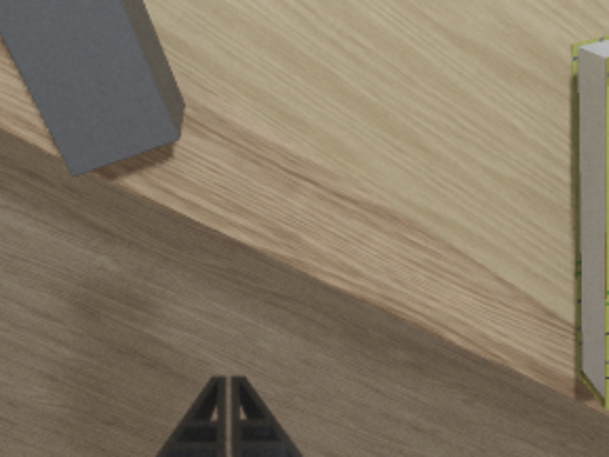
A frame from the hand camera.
(1) What is the distance between the camera and the block seen at (70, 11) (mm)? Return JSON.
Solution: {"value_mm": 193}
(2) What is the distance between the camera and point (184, 97) (mm)? Return JSON.
Solution: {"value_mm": 254}
(3) What is the distance between the camera and point (504, 150) (mm)? Return JSON.
Solution: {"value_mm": 282}
(4) What is the distance between the camera and point (114, 209) (mm)? Return JSON.
Solution: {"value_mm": 1120}
(5) What is the distance between the camera and point (308, 262) (mm)? Return JSON.
Solution: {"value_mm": 296}
